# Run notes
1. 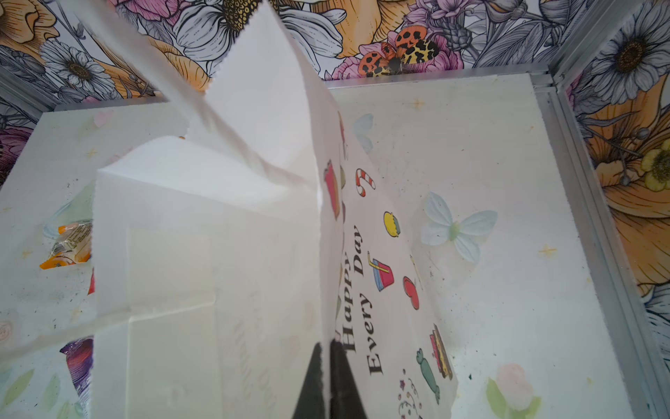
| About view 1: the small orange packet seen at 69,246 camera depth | 15.8 inches |
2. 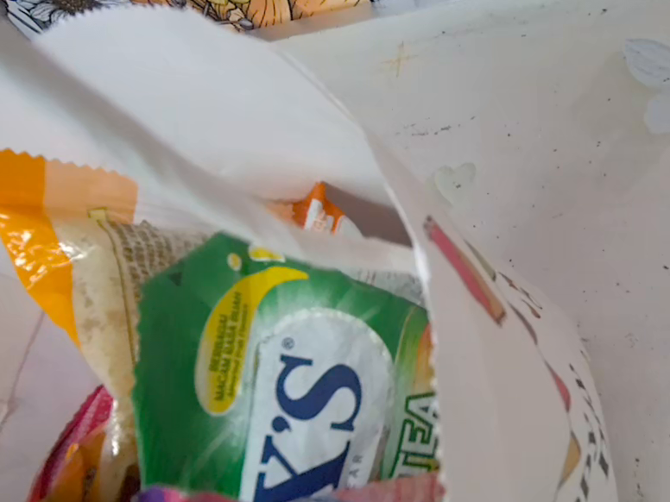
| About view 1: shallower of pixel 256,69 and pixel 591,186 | pixel 256,69 |
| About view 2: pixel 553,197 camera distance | 14.9 inches |
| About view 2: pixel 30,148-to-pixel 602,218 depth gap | 7.1 inches |
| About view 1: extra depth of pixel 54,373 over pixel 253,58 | 11.3 inches |
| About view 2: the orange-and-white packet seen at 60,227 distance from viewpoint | 6.3 inches |
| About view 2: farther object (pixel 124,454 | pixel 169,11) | pixel 124,454 |
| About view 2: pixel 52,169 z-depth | 6.5 inches |
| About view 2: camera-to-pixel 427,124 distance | 18.5 inches |
